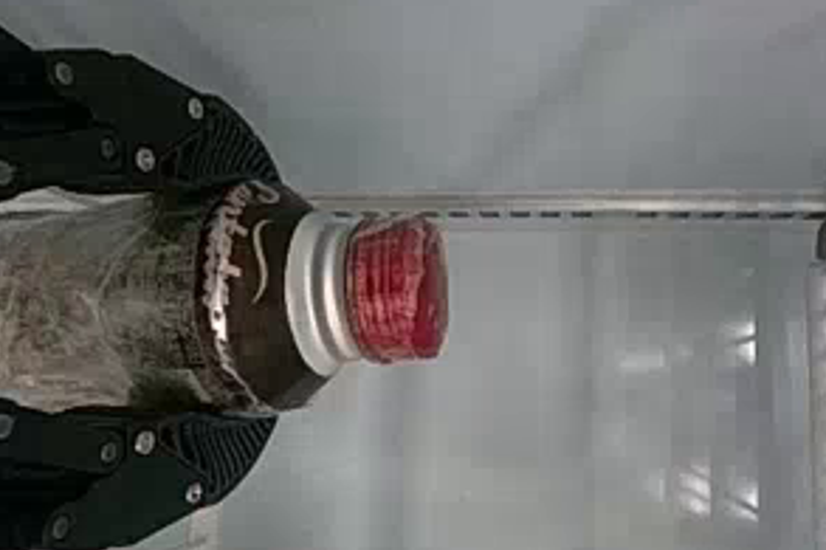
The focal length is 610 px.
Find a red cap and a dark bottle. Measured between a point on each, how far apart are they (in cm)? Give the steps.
Red cap: pixel (396, 246), depth ≈ 12.8 cm
Dark bottle: pixel (128, 306), depth ≈ 12.4 cm
Difference in the image plane ≈ 5.6 cm
Depth difference = 12.8 − 12.4 = 0.4 cm
Total distance = √(difference in the image plane² + depth difference²) = √(5.6² + 0.4²) = 5.6 cm
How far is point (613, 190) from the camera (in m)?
0.251
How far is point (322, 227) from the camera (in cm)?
13.4
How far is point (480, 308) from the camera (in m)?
0.308
